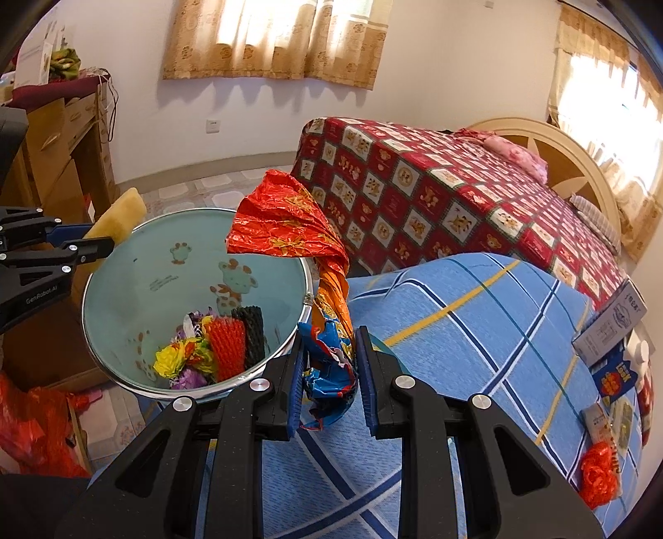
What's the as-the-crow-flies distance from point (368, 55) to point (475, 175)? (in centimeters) 152.4 cm.
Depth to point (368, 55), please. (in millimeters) 1408 mm.
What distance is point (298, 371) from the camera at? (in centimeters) 8.6 cm.
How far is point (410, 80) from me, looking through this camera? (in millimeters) 1843 mm.
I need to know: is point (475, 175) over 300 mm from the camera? Yes.
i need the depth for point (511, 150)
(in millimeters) 1411 mm.
